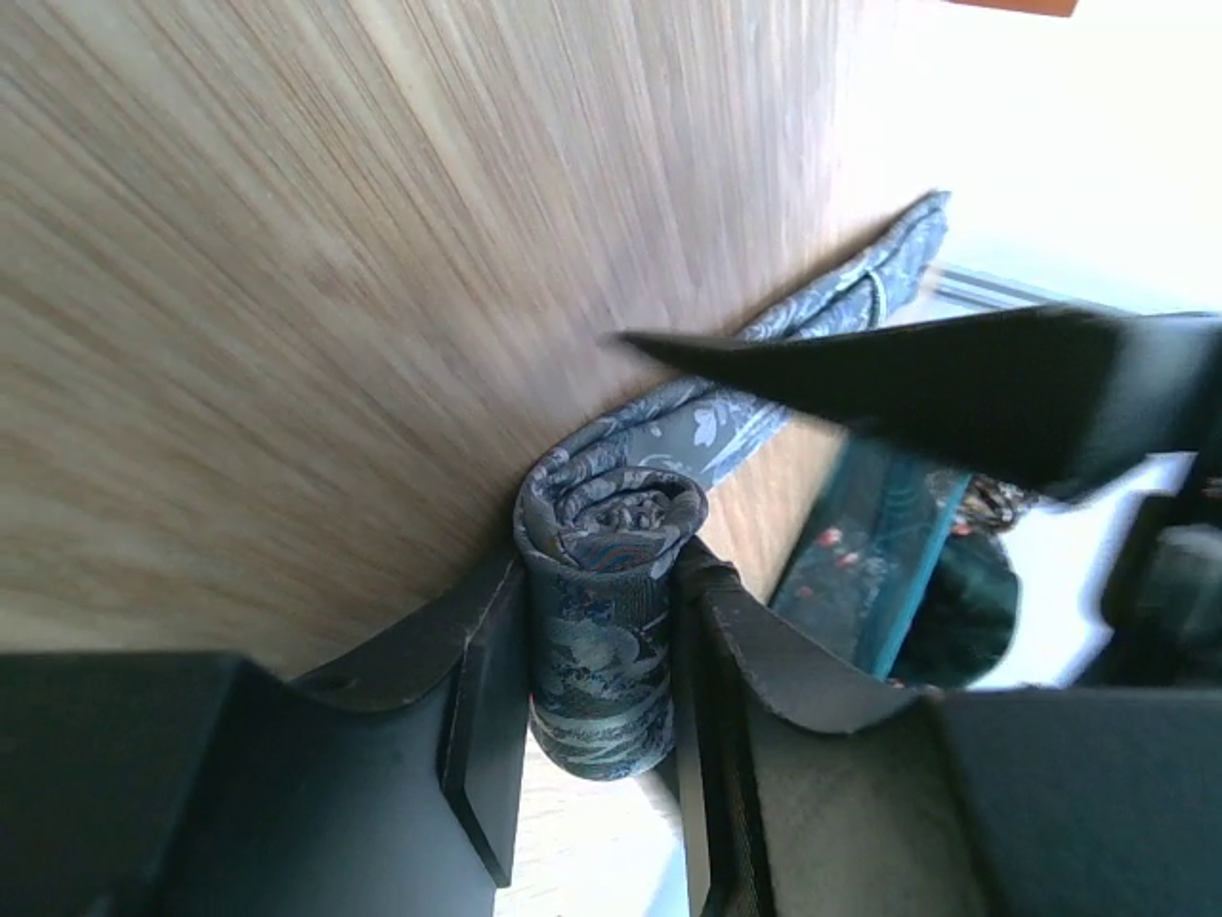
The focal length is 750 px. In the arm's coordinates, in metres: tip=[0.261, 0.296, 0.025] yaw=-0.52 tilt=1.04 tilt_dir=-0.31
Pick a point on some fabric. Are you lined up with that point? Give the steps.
Fabric: pixel (608, 507)
Going straight down, the gripper lands at: (539, 520)
Offset right in the image ~ 0.000 m
Offset up in the image ~ 0.012 m
Image right, in the arm's axes = (cos(yaw), sin(yaw)) = (cos(-0.52), sin(-0.52)) = (0.868, -0.497)
Image up, in the arm's axes = (-sin(yaw), cos(yaw)) = (0.497, 0.868)
Move = offset right * image right + offset up * image up = 0.000 * (0.868, -0.497) + 0.012 * (0.497, 0.868) = (0.006, 0.010) m
New position = tip + move = (0.261, 0.296) + (0.006, 0.010) = (0.267, 0.306) m
Length of the move = sqrt(0.006**2 + 0.010**2) = 0.012 m
Lined up (within 0.02 m)? 0.012 < 0.02, so yes
